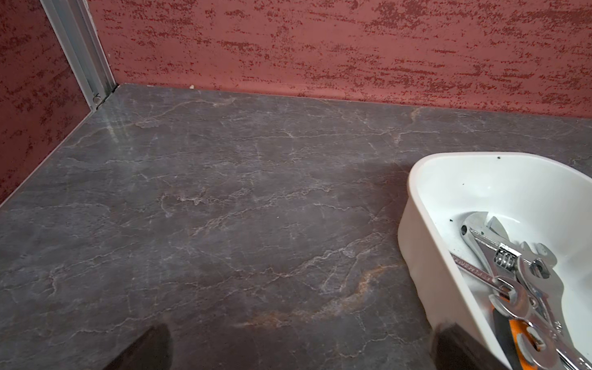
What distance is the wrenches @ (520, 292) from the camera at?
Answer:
about 7.8 in
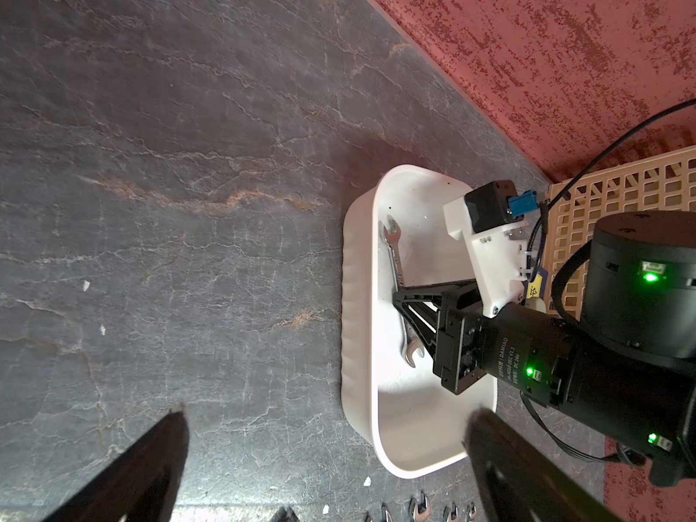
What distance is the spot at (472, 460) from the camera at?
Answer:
about 3.8 in
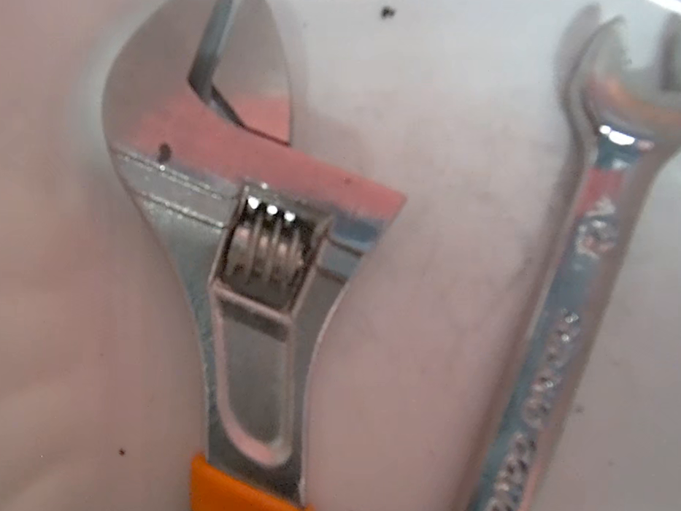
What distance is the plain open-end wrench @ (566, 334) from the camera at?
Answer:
about 3.9 in
